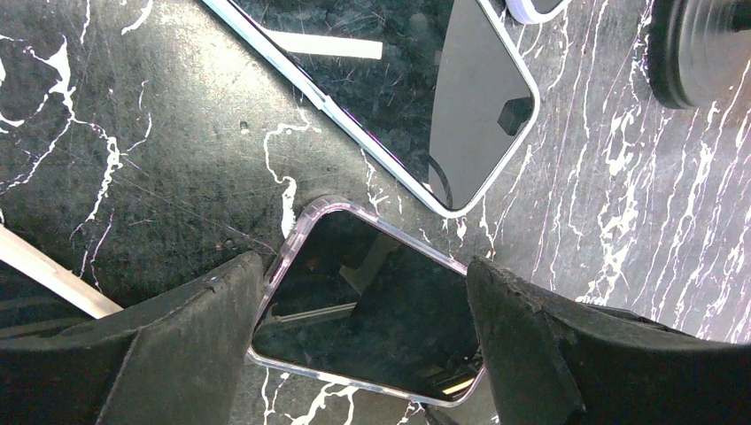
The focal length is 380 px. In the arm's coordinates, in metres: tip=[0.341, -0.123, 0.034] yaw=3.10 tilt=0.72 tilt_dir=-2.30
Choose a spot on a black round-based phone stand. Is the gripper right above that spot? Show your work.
Black round-based phone stand: at (700, 31)
Spot straight below the gripper: (348, 250)
Offset right in the image ≈ 0.229 m
Offset up in the image ≈ 0.095 m
Image right, in the arm's axes = (cos(yaw), sin(yaw)) = (cos(3.10), sin(3.10)) = (-0.999, 0.042)
Image up, in the arm's axes = (-sin(yaw), cos(yaw)) = (-0.042, -0.999)
Move = offset right * image right + offset up * image up = 0.229 * (-0.999, 0.042) + 0.095 * (-0.042, -0.999) = (-0.233, -0.085) m
New position = tip + move = (0.341, -0.123) + (-0.233, -0.085) = (0.108, -0.208) m
Length of the move = sqrt((-0.233)^2 + (-0.085)^2) = 0.248 m
Lined up (within 0.02 m)? 0.248 >= 0.02, so no
